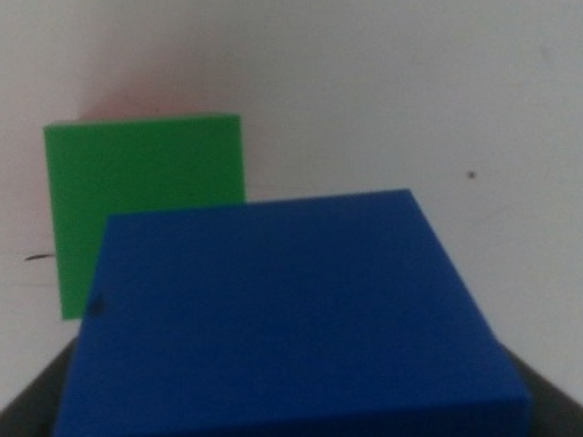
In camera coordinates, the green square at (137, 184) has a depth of 0.19 m.
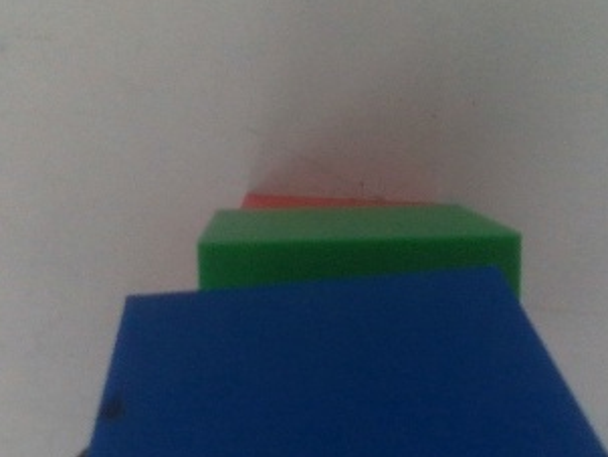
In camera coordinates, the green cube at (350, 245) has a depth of 0.14 m.
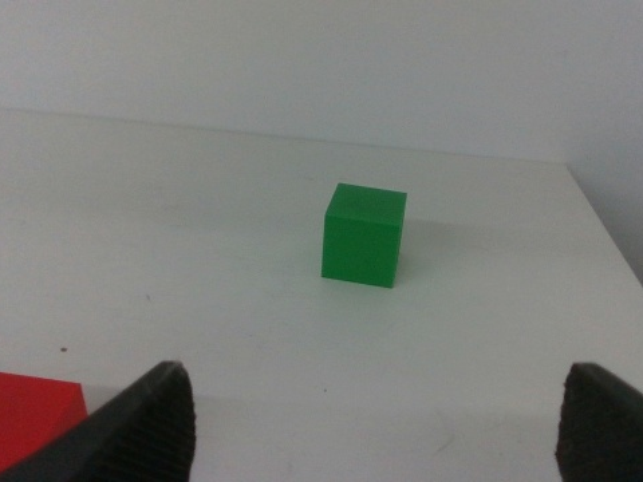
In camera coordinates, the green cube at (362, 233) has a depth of 0.39 m.
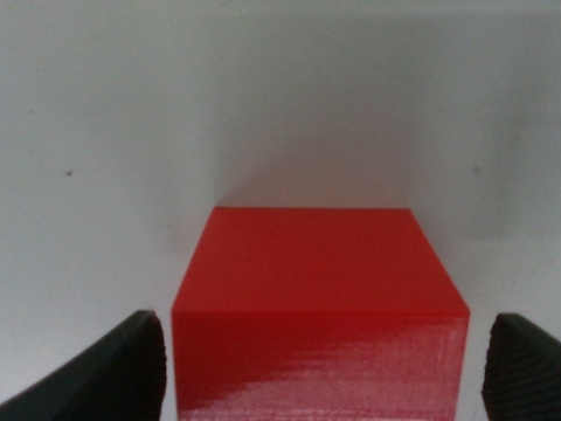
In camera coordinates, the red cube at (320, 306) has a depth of 0.10 m.
